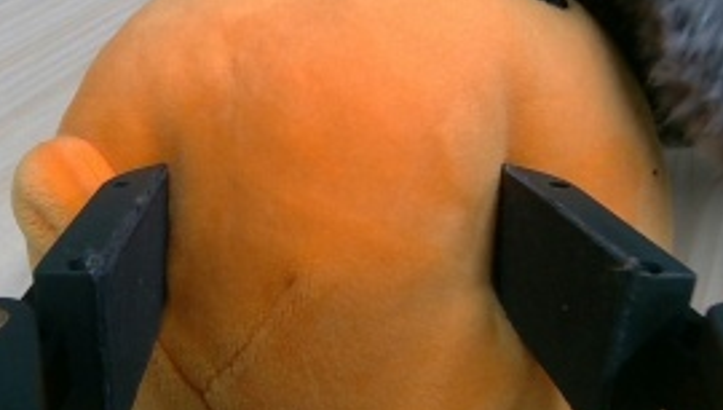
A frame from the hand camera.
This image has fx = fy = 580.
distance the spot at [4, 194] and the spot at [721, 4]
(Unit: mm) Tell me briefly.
Roughly 193 mm in a straight line.

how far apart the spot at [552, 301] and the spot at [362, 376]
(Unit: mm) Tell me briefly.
Best guess: 28 mm.

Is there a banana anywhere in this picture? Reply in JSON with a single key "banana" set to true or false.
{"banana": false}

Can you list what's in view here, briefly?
Orange plush item, dark fuzzy item, black gripper jaws

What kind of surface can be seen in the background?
It is a pale, light-coloured surface with faint streaks, like wood grain.

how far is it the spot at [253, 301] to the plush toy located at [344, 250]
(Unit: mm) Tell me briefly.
It's about 15 mm.

